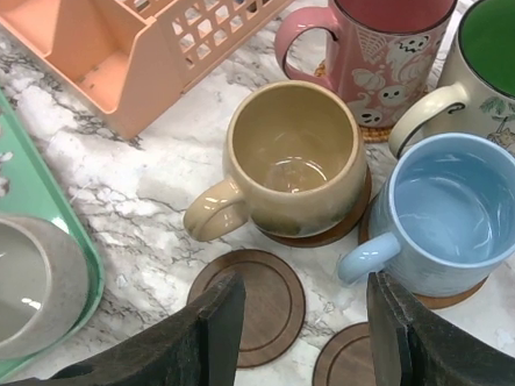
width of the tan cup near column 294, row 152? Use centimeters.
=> 9.3 cm
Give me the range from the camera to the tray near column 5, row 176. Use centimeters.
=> 37.5 cm
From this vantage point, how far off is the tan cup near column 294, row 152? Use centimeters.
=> 36.7 cm
